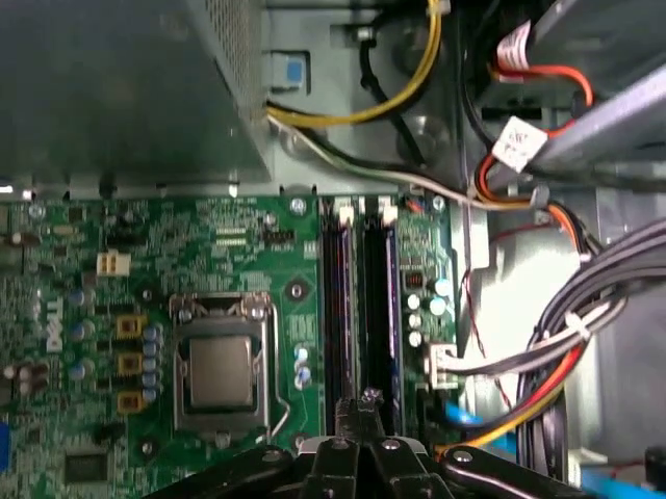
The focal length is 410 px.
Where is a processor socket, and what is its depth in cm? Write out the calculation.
Pixel: (221, 368)
Edge pixels: (221, 337), (221, 409)
Apparent size = 409 − 337 = 72 px
Physical size ≈ 3.5 cm
Distance from the camera = focal length × physical size / apparent size = 410 × 3.5 / 72 = 19.9 cm
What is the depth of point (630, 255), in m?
0.15
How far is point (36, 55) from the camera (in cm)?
9.5
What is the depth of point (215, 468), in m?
0.09
